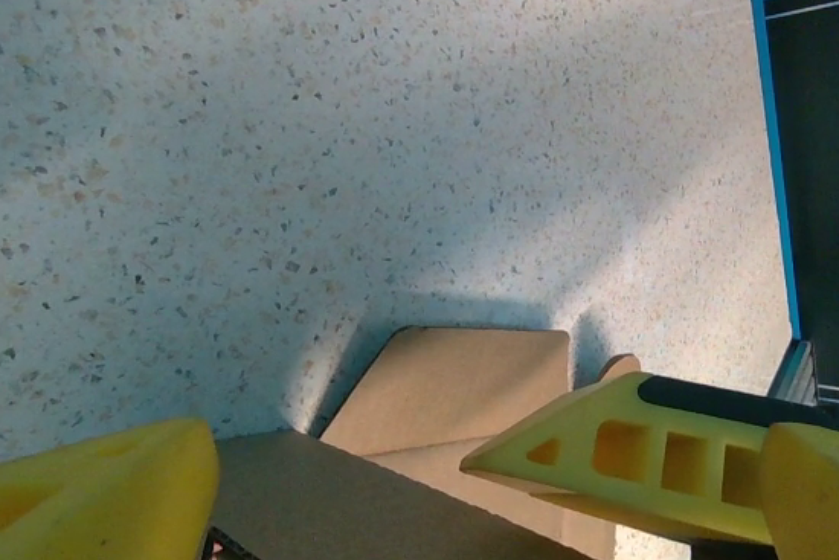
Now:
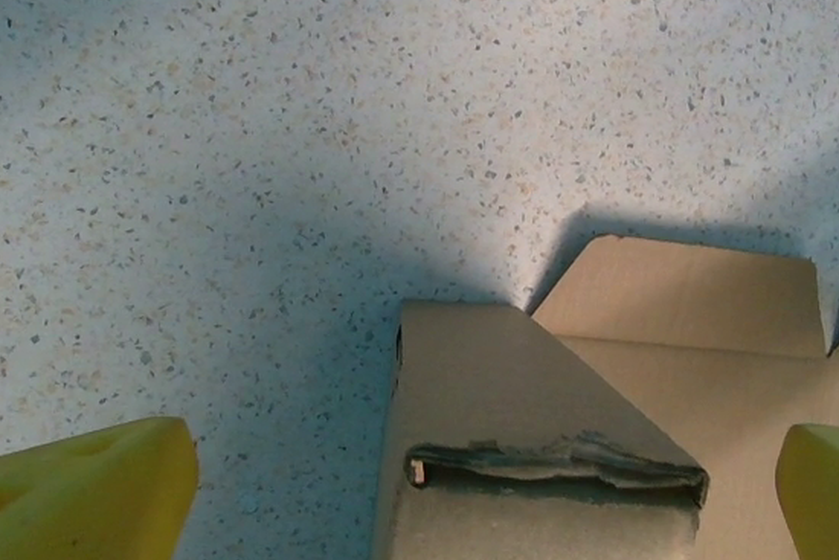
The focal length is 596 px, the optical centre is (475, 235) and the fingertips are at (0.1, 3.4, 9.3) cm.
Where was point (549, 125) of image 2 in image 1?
[365, 211]
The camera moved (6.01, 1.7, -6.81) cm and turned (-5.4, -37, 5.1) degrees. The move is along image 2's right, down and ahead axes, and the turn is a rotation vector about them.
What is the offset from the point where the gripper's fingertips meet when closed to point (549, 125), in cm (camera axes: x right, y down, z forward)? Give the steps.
In image 1: (365, 211)
Lens distortion: small
With the camera's turn undone = (365, 211) rotated by (5.4, 37, -5.1) degrees = (768, 139)
Disparity in x = 768 − 549 = 219 px
Pixels from centre = 768 − 475 = 293 px
Depth = (focal length × move right − pixels from centre × move ahead) / disparity = (596 × 6.01 − 293 × (-6.81)) / 219 = (3581.96 − (-1995.33)) / 219 = 5577.29 / 219 = 25.5 cm
Right of the camera = (x − centre x) × depth / focal length = (549 − 475) × 25.5 / 596 = 3.2 cm
Down from the camera = (y − centre y) × depth / focal length = (125 − 235) × 25.5 / 596 = -4.7 cm
Offset = (right, down, depth) − fingertips = (3.2, -4.7, 25.5) − (0.1, 3.4, 9.3) = (3.1, -8.1, 16.2) cm
If I closed now, would that point be between the fingertips? no
